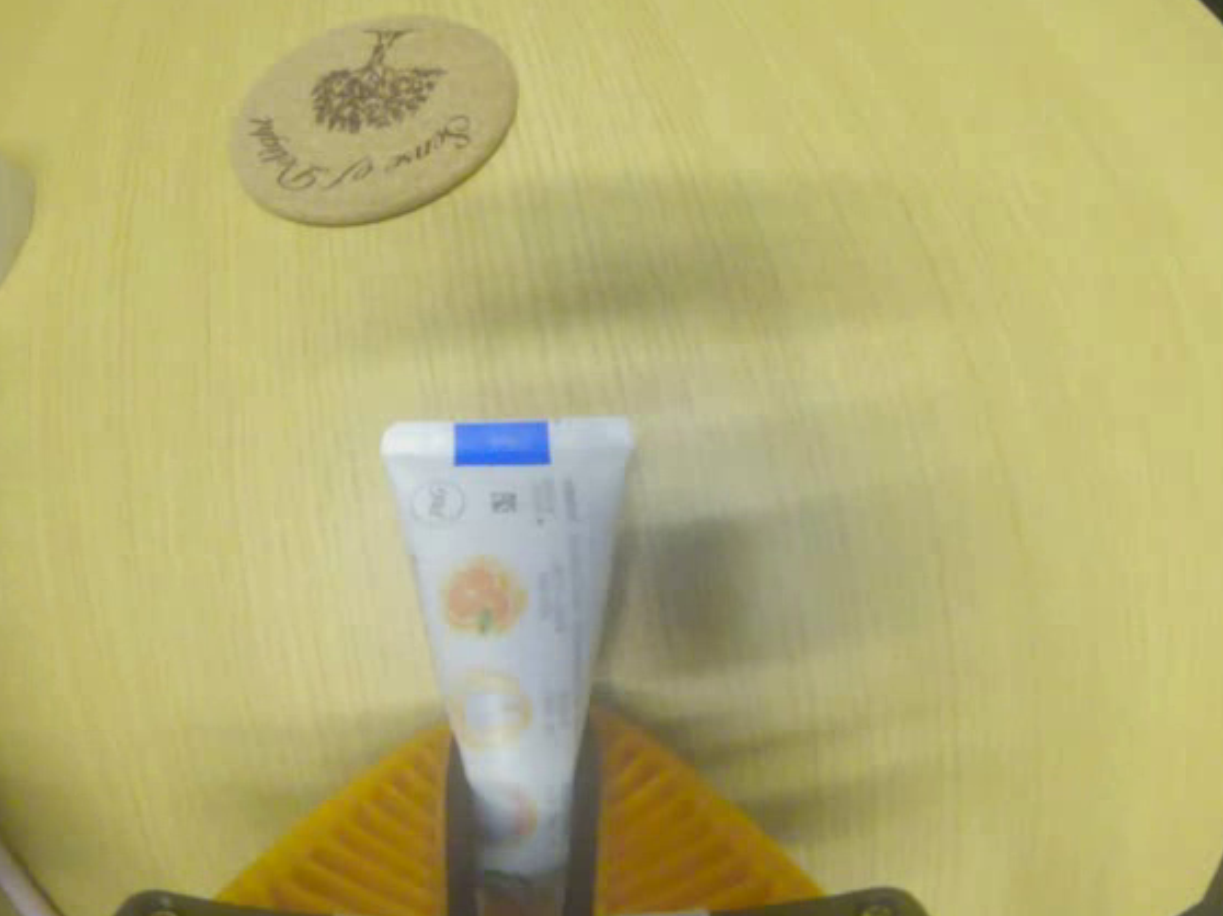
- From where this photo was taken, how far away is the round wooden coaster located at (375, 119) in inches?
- roughly 7.5 inches
